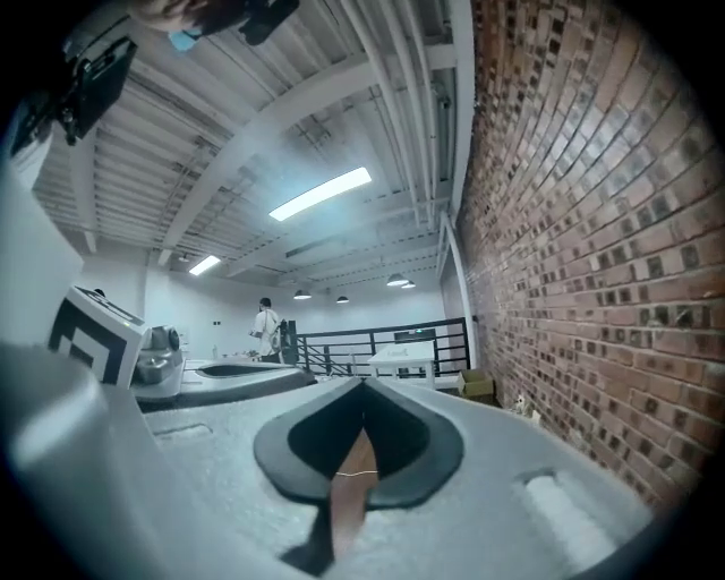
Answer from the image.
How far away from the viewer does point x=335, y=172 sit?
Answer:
1933 mm
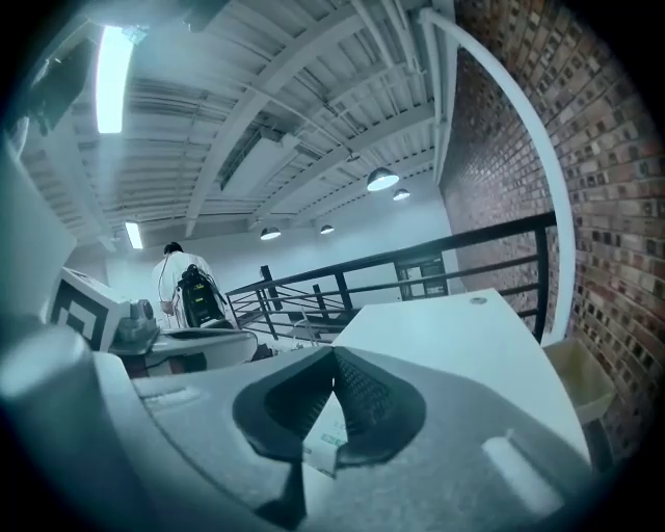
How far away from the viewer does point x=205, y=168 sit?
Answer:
1696 mm
